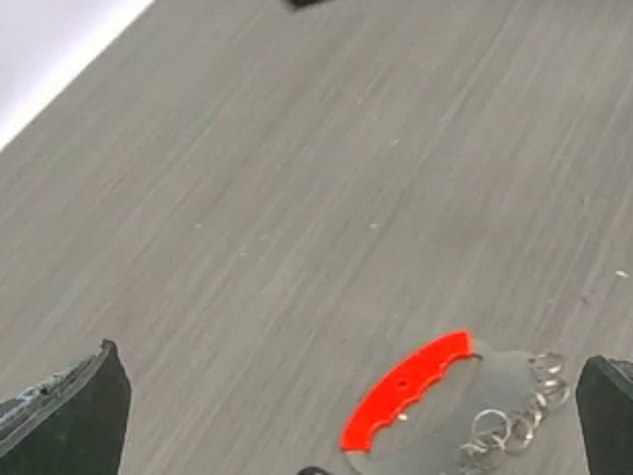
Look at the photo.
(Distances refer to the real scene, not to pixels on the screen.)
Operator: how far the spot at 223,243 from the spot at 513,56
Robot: 316 mm
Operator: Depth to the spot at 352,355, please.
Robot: 560 mm
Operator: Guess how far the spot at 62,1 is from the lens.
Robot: 876 mm
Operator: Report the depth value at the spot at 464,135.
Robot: 678 mm
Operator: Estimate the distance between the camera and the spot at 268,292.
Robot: 618 mm
